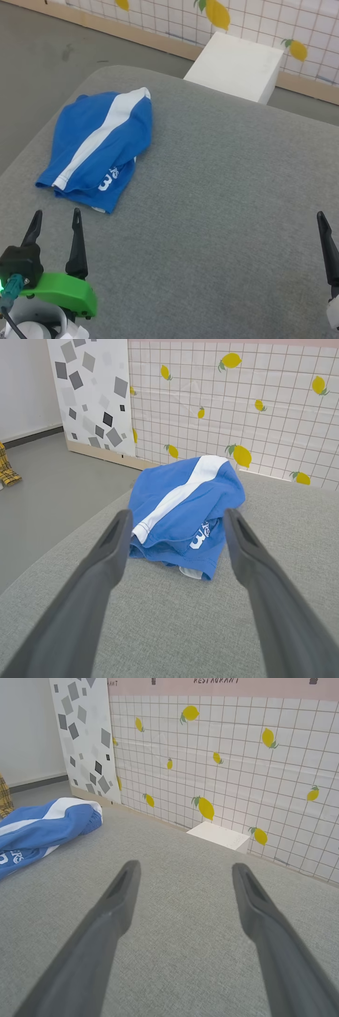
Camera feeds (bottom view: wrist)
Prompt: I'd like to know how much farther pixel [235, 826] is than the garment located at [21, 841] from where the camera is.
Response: Depth difference is 56 cm.

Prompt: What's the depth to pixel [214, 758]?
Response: That's 86 cm.

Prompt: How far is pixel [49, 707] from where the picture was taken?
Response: It's roughly 168 cm from the lens.

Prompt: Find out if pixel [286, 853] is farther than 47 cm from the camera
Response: Yes

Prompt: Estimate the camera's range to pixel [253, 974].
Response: The depth is 22 cm.

